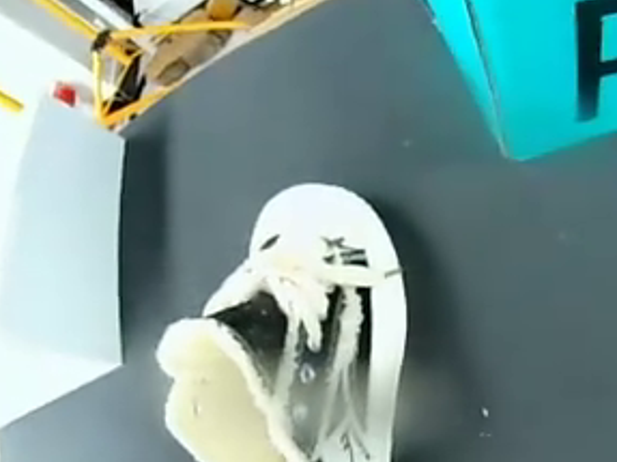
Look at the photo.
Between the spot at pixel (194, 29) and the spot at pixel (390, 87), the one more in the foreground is the spot at pixel (390, 87).
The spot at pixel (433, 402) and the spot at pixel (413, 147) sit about 18 cm from each other.
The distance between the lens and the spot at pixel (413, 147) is 32 cm.
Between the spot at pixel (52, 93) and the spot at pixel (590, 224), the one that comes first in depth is the spot at pixel (590, 224).
